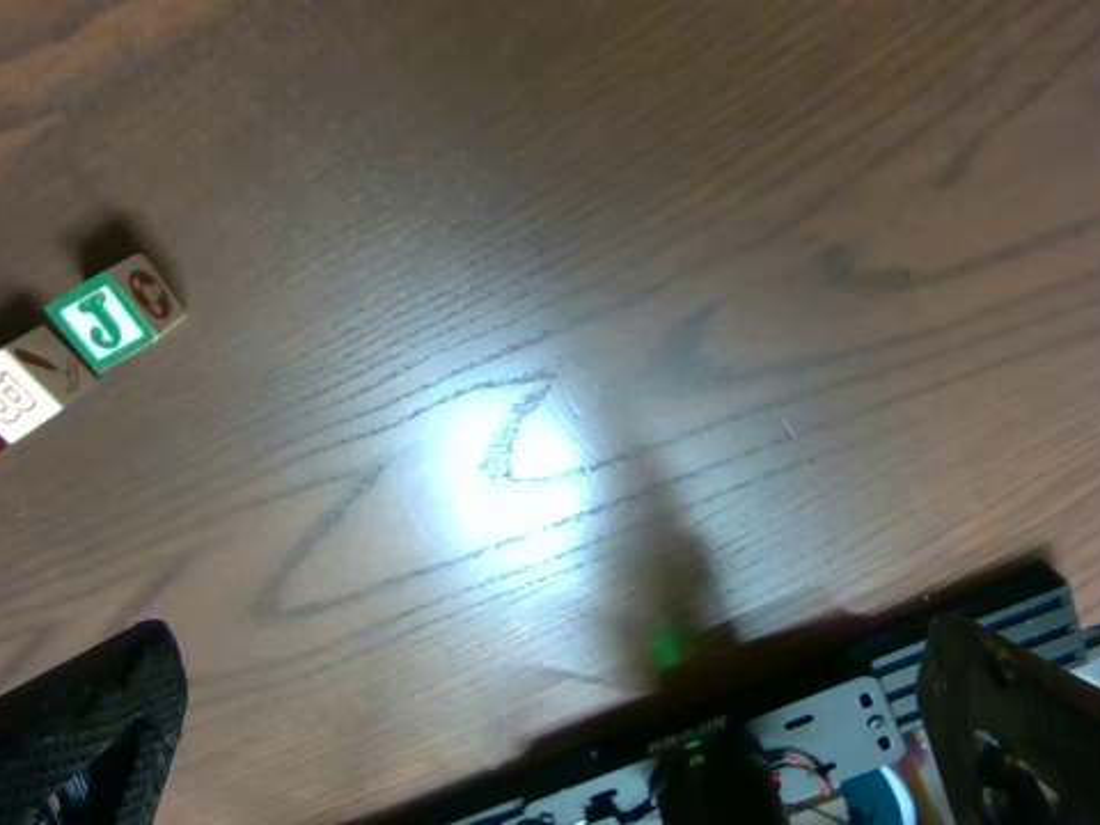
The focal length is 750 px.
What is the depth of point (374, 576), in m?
0.363
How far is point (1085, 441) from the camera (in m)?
0.349
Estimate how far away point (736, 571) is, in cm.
37.2
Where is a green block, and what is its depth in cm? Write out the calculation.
Position in the image: (97, 317)
Endpoints: (78, 290), (127, 359)
Span in pixels = √((127 − 78)² + (359 − 290)²) = 85 px
Physical span ≈ 2.9 cm
Depth = focal length × physical span / span in pixels = 750 × 2.9 / 85 = 25.6 cm
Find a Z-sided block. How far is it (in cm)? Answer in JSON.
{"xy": [26, 381], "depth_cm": 28.2}
